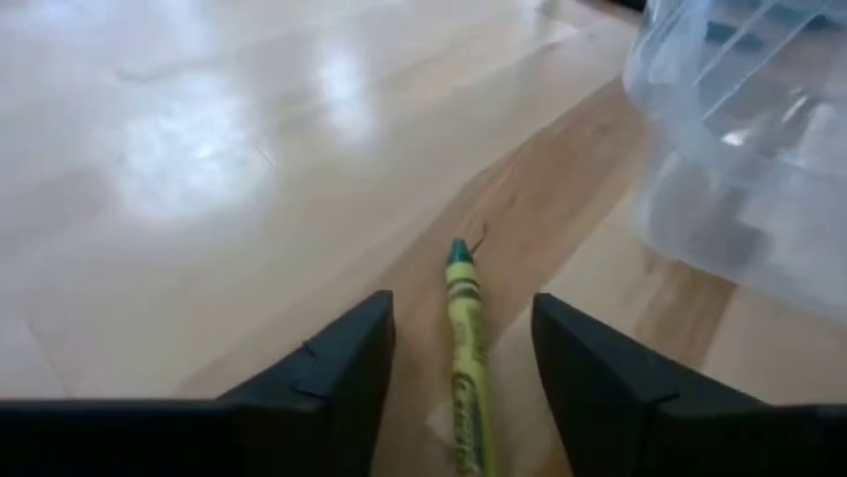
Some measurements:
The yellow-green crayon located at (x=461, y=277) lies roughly 1.0 cm from the fingertips.
